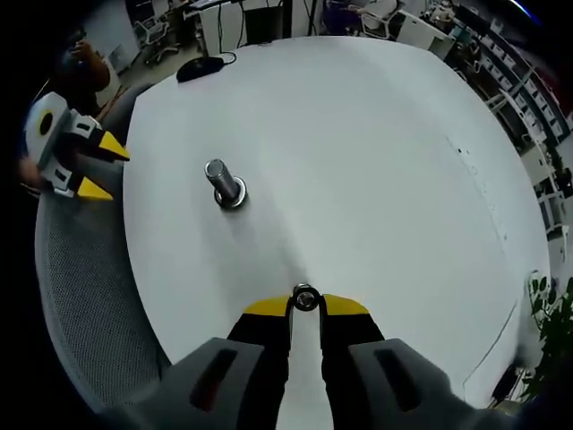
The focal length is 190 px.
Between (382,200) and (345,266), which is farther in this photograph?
(382,200)

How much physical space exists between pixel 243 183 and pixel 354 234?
13.4cm

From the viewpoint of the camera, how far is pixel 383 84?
11.65 inches

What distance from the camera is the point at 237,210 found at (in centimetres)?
20.3

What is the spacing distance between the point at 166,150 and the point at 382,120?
0.343 metres

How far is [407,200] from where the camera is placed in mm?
218

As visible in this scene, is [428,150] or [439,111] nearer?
[428,150]

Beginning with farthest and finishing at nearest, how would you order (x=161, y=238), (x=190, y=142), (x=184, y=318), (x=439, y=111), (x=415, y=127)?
(x=439, y=111)
(x=415, y=127)
(x=190, y=142)
(x=161, y=238)
(x=184, y=318)

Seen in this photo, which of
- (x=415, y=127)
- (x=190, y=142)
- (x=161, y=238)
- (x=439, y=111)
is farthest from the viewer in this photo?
(x=439, y=111)

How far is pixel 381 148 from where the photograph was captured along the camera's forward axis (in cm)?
24.0

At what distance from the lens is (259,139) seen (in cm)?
23.3

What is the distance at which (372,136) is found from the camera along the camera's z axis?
9.65 inches

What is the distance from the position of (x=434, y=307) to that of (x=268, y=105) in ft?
1.235

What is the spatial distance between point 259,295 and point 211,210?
0.107 meters

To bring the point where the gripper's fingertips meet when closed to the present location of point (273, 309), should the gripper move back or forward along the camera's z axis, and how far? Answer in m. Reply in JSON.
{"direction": "back", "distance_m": 0.045}

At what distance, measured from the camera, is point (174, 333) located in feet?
0.511

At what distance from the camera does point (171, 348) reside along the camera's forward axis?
0.149 m

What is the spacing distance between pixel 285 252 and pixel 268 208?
51mm

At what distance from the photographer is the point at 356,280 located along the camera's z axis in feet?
0.614

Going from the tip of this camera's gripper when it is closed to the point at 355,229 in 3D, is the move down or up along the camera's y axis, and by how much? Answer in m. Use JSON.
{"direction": "up", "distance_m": 0.038}

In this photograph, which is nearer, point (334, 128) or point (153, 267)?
point (153, 267)

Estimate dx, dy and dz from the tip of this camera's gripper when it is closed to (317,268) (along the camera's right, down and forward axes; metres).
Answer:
(0.010, 0.000, 0.062)

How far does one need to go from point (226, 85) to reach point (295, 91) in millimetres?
132

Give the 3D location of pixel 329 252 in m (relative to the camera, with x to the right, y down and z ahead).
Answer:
(0.035, 0.040, 0.195)

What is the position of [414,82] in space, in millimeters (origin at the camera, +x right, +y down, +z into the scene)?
(297, -331, 319)

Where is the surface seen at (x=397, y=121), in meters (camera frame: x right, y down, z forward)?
(0.172, -0.159, 0.262)

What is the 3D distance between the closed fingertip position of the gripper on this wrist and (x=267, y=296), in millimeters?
72
